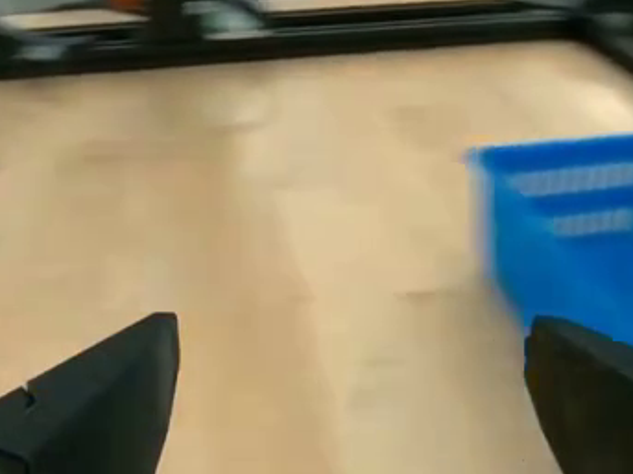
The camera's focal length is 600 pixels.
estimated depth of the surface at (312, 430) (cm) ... 23
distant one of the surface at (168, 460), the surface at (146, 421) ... surface at (168, 460)
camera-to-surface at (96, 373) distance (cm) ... 8
